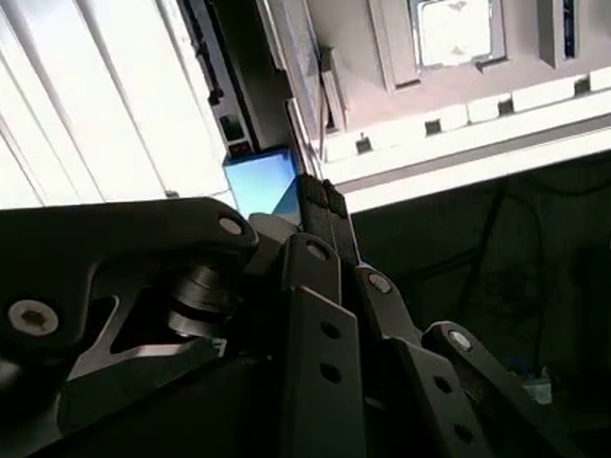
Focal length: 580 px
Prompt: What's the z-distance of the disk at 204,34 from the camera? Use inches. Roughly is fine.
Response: 6 inches.

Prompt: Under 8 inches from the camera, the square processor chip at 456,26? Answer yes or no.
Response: No.

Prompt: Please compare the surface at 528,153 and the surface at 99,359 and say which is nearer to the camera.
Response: The surface at 99,359.

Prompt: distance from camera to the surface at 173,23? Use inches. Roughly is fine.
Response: 12 inches.

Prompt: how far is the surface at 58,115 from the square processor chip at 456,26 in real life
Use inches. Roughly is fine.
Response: 9 inches.

